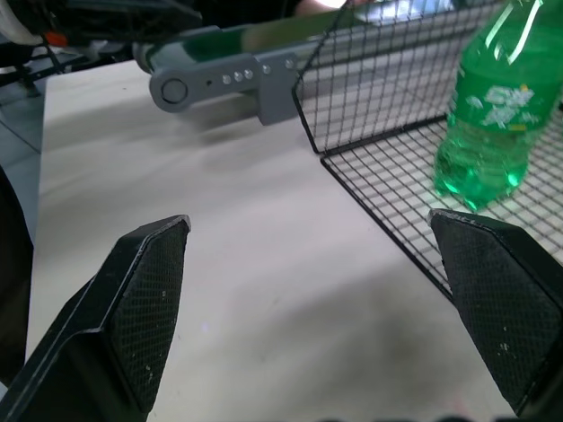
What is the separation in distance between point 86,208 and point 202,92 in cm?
13.8

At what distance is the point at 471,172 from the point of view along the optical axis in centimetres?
24.2

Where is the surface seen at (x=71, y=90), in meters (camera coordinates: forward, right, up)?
(0.476, -0.288, 0.166)

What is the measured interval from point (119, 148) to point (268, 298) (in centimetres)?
23.6

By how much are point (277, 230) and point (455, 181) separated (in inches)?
5.18

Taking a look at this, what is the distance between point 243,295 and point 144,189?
5.63 inches

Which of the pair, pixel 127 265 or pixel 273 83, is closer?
pixel 127 265

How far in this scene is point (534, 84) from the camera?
0.199m

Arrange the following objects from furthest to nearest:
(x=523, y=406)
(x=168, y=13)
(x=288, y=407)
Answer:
1. (x=168, y=13)
2. (x=288, y=407)
3. (x=523, y=406)

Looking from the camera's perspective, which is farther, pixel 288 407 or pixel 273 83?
pixel 273 83

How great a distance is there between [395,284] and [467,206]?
0.094m

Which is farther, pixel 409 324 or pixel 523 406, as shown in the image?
pixel 409 324

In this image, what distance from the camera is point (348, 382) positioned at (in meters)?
0.172

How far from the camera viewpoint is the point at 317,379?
173 mm

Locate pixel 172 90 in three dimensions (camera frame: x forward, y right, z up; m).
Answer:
(0.299, -0.092, 0.103)

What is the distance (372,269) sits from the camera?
0.731 feet

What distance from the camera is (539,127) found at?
220 millimetres

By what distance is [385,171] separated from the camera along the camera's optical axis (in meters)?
0.298

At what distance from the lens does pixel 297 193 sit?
281 mm

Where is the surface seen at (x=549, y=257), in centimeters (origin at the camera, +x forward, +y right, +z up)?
(6.8, 5.1, -0.9)

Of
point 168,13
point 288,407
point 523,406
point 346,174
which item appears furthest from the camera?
point 346,174

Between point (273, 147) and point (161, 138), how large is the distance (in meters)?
0.117

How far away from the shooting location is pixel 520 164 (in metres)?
0.243
